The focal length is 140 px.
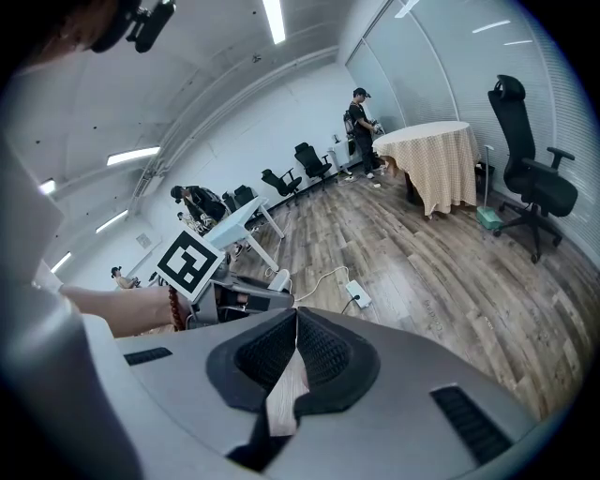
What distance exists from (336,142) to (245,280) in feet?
12.447

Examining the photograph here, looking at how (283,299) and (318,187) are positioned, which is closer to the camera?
(283,299)

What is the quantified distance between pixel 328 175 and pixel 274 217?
1.722 m

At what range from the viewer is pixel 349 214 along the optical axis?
1.825m

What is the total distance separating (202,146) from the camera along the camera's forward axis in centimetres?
299.2

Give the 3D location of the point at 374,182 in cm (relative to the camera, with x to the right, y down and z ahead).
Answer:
(131.2, -93.7, 214.5)

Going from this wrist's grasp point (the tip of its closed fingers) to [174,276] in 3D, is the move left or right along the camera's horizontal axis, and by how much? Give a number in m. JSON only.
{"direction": "left", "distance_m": 0.125}

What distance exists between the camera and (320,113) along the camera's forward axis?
2.671 metres

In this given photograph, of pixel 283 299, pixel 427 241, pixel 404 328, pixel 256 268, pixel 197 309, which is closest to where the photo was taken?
pixel 197 309

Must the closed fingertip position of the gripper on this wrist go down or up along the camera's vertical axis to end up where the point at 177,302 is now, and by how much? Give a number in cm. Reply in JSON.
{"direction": "down", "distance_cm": 2.7}

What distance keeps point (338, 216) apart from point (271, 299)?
187.4cm

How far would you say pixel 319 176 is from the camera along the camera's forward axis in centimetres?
323.5

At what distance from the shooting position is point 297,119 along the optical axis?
2758 millimetres

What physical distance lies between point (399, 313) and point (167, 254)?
1067 mm

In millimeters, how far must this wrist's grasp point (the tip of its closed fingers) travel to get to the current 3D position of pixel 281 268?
1613

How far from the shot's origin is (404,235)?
1102mm

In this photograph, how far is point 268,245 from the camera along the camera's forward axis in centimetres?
234.8

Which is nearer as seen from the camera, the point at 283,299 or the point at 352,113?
the point at 283,299

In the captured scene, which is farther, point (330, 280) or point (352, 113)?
point (352, 113)

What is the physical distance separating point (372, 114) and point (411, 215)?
2.801 m

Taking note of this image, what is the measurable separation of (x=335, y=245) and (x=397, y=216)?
0.746 m

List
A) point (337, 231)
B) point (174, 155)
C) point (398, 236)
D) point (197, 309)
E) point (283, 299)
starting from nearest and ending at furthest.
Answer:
1. point (197, 309)
2. point (283, 299)
3. point (398, 236)
4. point (337, 231)
5. point (174, 155)

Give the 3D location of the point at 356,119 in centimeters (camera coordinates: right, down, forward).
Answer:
(113.6, -225.4, 212.7)

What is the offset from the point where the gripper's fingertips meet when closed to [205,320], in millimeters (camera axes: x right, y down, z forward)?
(-100, 44, 29)

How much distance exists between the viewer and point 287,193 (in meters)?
3.242

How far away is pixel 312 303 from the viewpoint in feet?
3.619

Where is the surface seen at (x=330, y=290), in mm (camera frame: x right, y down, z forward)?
(276, 437, 1119)
